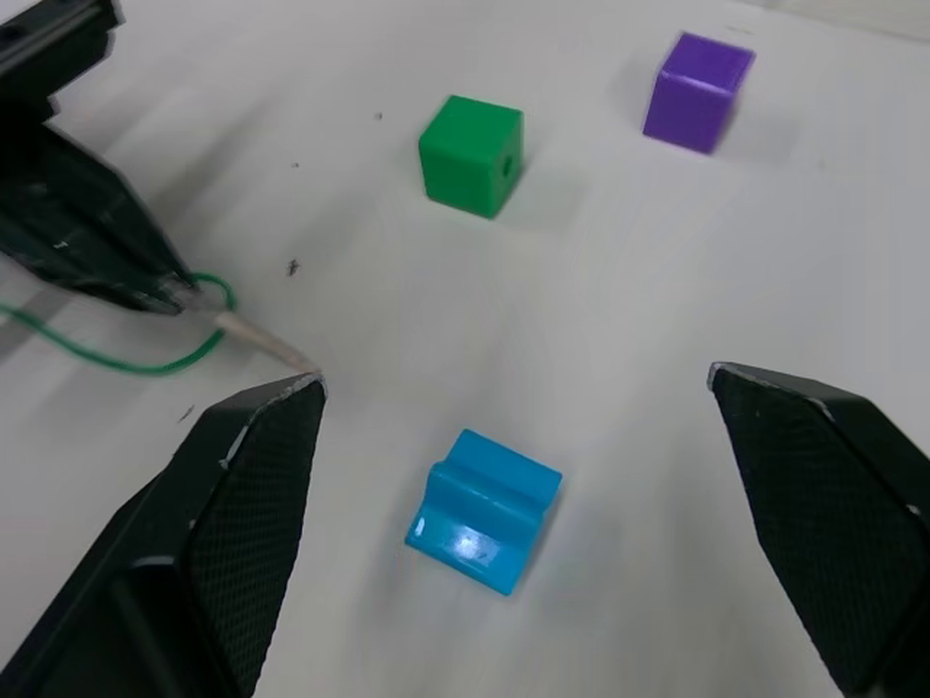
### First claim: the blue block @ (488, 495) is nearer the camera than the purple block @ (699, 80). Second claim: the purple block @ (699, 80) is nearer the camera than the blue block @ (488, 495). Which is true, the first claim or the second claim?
The first claim

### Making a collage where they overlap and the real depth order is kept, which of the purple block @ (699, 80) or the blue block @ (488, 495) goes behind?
The purple block

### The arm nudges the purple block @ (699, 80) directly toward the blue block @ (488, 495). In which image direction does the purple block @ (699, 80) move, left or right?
Left

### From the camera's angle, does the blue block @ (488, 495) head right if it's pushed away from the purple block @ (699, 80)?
No

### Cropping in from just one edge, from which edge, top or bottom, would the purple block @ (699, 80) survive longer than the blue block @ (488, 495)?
Bottom

